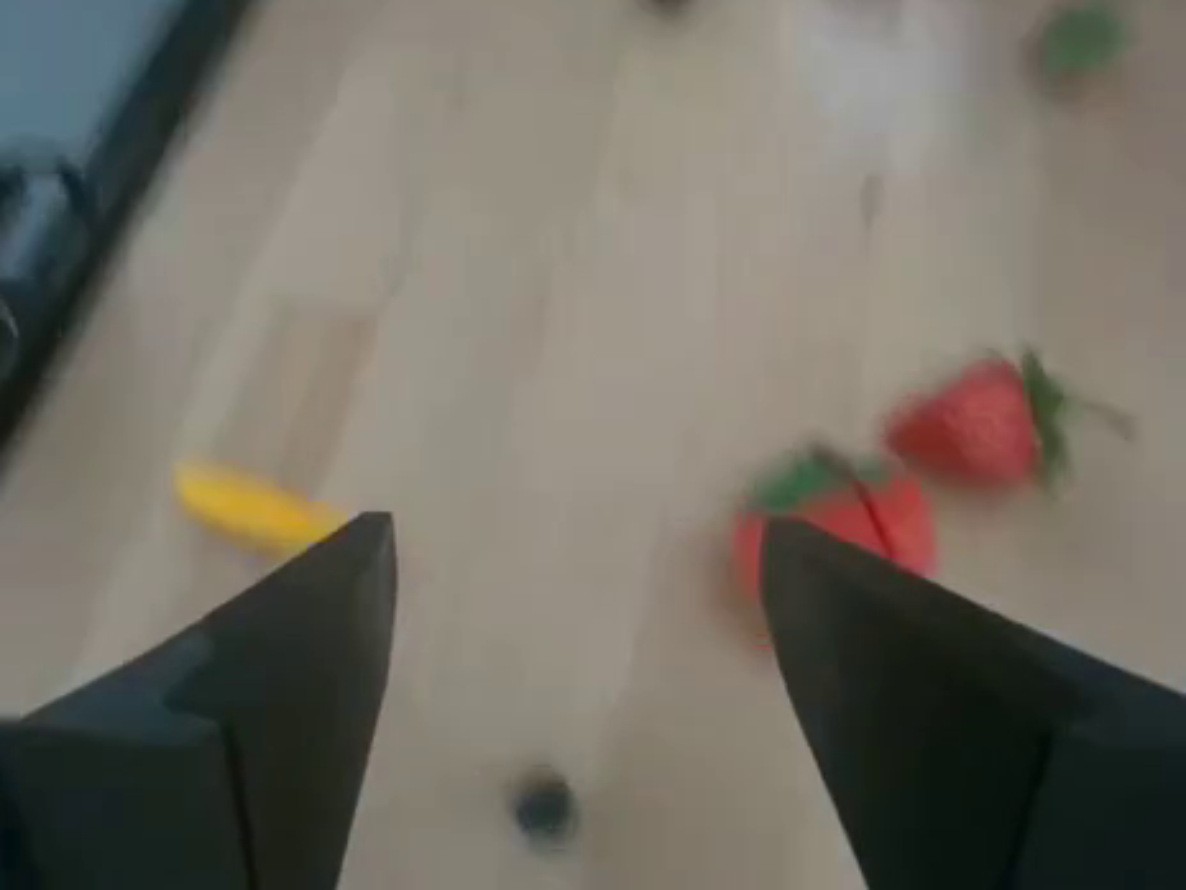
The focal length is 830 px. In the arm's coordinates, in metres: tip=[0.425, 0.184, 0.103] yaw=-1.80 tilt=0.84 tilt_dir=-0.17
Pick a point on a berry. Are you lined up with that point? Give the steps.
Berry: at (538, 801)
Spot straight below the gripper: (583, 710)
Error right in the picture ≈ -0.012 m
Error up in the picture ≈ -0.022 m
Picture right, in the arm's axes = (cos(yaw), sin(yaw)) = (cos(-1.80), sin(-1.80)) = (-0.227, -0.974)
Picture up, in the arm's axes = (-sin(yaw), cos(yaw)) = (0.974, -0.227)
Move = error right × picture right + error up × picture up = -0.012 × (-0.227, -0.974) + (-0.022) × (0.974, -0.227) = (-0.019, 0.017) m
New position = tip + move = (0.425, 0.184) + (-0.019, 0.017) = (0.406, 0.201) m
Length of the move = √((-0.019)² + 0.017²) = 0.025 m
Lined up (within 0.02 m)? 0.025 ≥ 0.02, so no
